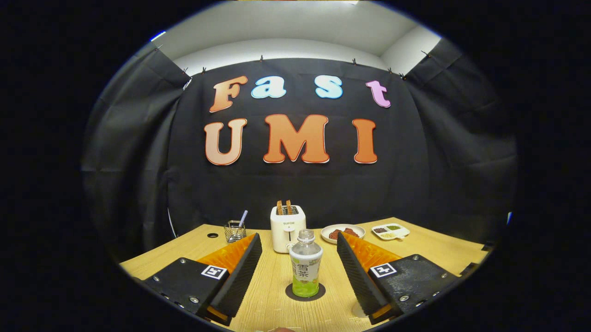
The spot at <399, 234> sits 18.5 inches from the camera.
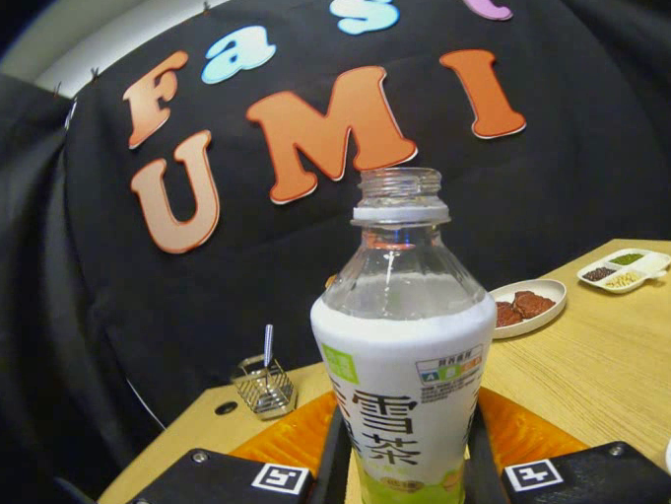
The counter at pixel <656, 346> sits 8.4 inches from the camera.
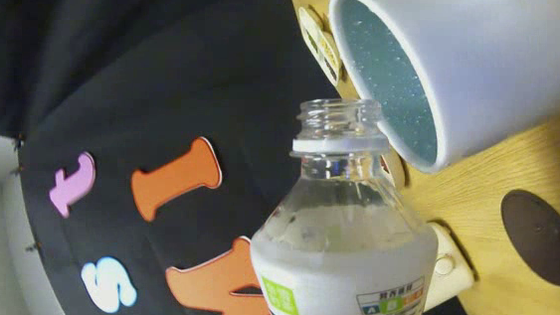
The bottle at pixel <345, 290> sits 3.0 inches from the camera.
